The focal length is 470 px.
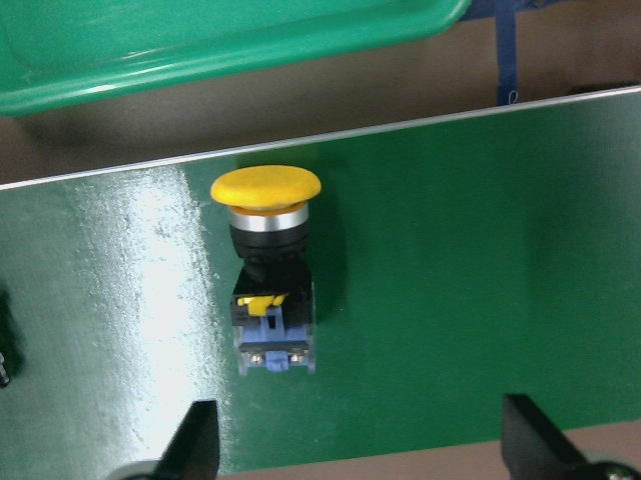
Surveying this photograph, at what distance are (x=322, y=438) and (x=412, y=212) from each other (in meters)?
0.114

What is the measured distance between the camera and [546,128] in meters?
0.179

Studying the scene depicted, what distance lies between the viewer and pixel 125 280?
198 millimetres

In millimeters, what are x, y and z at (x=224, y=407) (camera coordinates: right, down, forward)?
(-45, 77, 214)

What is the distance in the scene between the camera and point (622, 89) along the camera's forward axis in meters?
0.177

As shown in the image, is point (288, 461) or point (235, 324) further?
point (288, 461)

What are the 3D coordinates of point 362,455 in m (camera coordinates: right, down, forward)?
(0.019, 0.102, 0.220)

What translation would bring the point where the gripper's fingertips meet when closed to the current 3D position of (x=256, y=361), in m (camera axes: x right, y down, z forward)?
(-0.037, -0.011, 0.019)

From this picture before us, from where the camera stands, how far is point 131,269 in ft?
0.645

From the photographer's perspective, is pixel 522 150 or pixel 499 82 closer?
pixel 522 150

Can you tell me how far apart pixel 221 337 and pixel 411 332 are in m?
0.083

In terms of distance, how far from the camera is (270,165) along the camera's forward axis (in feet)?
0.595

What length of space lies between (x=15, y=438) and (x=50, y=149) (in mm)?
147

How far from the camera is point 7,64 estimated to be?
0.760 ft

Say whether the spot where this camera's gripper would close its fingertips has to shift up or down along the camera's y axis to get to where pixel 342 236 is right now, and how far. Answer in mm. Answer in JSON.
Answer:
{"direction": "up", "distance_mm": 59}

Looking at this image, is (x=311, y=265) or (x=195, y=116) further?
(x=195, y=116)

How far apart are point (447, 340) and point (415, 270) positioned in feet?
0.118

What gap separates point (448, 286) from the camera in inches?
7.78

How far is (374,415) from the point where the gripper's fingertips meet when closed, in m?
0.060

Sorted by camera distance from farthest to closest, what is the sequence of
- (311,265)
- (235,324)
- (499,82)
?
(499,82), (311,265), (235,324)

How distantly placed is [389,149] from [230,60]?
0.091 m

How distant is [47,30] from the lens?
23.4 cm

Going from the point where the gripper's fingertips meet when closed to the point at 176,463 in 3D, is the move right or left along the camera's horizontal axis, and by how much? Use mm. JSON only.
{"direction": "left", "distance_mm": 46}

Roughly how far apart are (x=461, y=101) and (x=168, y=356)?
192 millimetres

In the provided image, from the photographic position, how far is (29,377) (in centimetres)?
21.0

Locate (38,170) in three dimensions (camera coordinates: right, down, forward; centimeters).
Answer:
(-15.6, -3.8, 25.5)

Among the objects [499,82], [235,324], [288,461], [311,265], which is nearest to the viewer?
[235,324]
